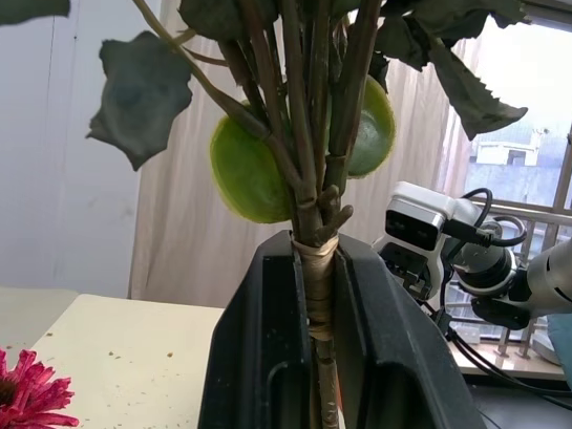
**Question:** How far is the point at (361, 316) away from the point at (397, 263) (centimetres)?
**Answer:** They're about 29.2cm apart.

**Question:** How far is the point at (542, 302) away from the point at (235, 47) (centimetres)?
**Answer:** They're about 40.9cm apart.

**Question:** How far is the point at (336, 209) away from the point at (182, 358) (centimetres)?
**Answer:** They're about 52.9cm apart.

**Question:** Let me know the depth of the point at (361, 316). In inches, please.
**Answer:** Somewhere near 2.7in.

